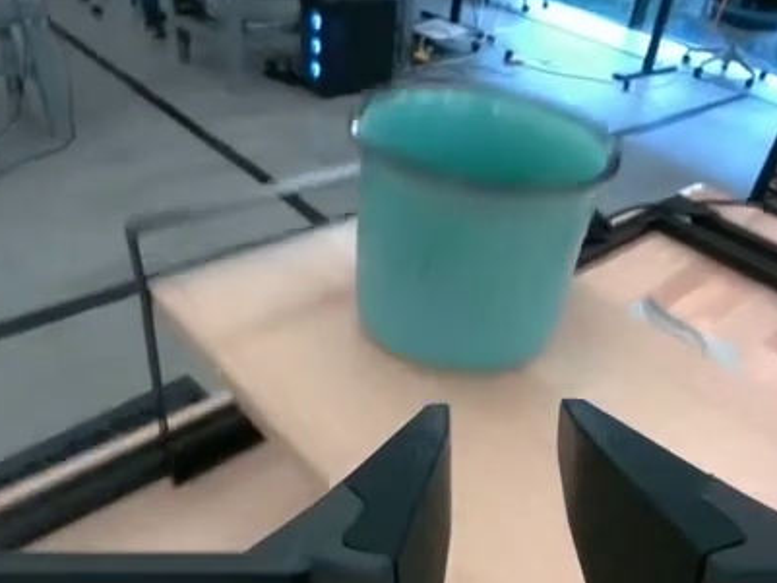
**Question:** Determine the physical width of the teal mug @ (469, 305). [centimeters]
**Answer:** 9.4 centimeters

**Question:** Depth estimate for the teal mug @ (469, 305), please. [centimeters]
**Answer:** 25.6 centimeters

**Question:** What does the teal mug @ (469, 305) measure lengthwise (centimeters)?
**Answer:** 13.3 centimeters

